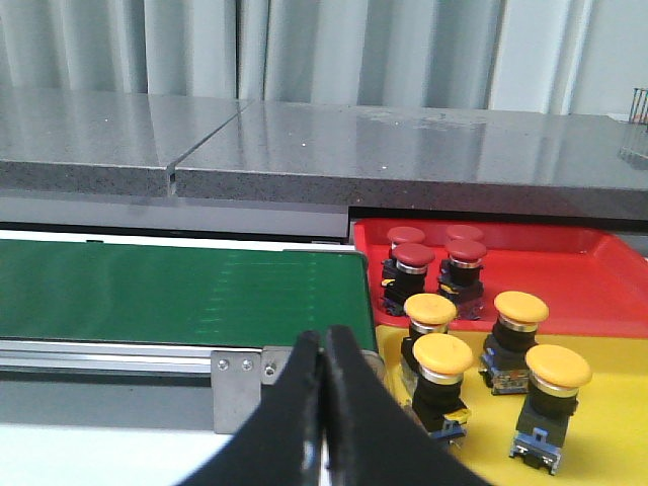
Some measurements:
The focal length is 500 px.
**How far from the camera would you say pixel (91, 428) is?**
348 mm

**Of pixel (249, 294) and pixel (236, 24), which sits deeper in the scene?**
pixel (236, 24)

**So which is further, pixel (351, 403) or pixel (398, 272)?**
pixel (398, 272)

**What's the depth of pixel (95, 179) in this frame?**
620 mm

